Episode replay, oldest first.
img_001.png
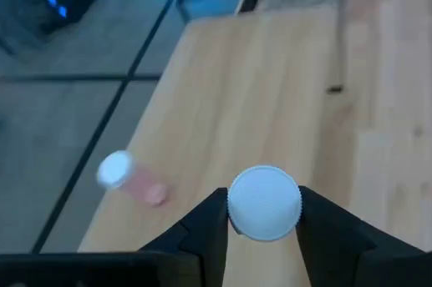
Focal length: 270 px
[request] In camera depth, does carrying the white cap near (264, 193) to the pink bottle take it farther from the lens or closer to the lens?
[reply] farther
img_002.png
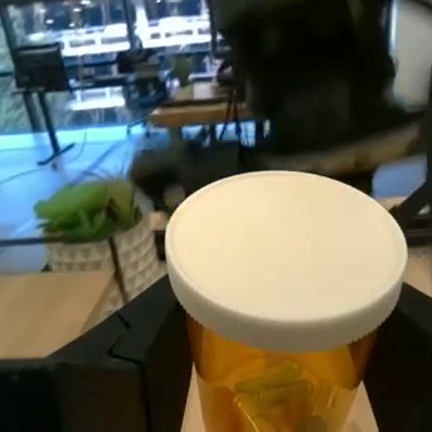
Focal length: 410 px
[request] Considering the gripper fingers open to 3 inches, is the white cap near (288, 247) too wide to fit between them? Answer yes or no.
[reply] no
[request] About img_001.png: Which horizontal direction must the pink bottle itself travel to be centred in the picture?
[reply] right
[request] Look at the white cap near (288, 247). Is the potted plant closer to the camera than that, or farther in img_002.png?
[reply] farther
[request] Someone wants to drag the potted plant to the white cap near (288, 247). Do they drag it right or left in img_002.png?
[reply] right
